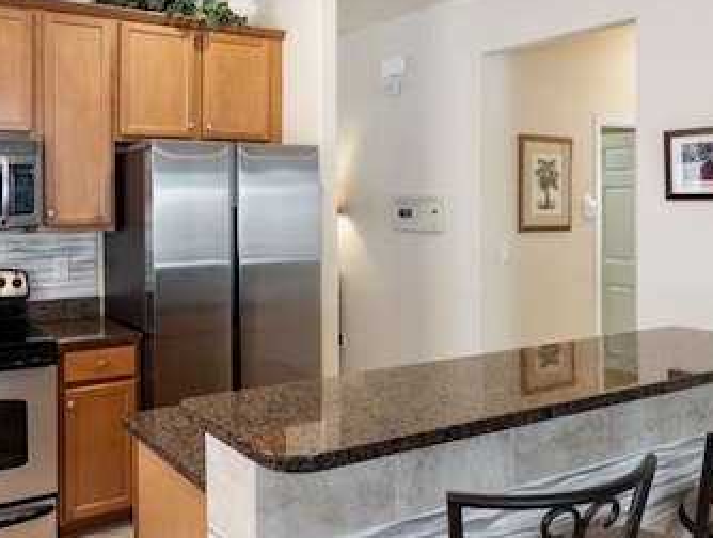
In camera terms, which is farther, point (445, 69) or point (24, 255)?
point (445, 69)

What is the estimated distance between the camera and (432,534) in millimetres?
1624

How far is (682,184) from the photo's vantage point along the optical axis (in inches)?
140

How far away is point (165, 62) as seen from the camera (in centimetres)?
341

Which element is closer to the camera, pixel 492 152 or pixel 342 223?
pixel 492 152

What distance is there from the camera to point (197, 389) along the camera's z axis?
3.28 m

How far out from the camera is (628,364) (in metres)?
2.03

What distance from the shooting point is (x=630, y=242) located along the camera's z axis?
5.47 metres

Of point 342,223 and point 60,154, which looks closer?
point 60,154

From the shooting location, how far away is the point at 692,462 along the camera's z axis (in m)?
2.21

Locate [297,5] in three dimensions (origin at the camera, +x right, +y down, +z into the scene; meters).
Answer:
(-0.32, -1.43, 3.73)

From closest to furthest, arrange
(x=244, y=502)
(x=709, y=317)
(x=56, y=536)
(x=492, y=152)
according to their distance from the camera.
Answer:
(x=244, y=502)
(x=56, y=536)
(x=709, y=317)
(x=492, y=152)

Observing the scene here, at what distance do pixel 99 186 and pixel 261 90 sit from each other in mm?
1064

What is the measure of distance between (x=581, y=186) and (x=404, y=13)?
1.67 meters

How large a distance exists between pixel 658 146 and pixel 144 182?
2.45 m

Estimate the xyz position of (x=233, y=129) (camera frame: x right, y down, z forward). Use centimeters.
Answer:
(-66, -75, 369)

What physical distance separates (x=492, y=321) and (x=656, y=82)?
1665 mm

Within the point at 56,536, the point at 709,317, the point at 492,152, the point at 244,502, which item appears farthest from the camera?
the point at 492,152

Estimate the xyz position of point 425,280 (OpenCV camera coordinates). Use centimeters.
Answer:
(43, 6, 488)

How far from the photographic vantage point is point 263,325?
344 centimetres

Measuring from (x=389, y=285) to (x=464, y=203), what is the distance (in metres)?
0.88

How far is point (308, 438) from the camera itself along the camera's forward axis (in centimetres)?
134

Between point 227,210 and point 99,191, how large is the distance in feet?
2.10
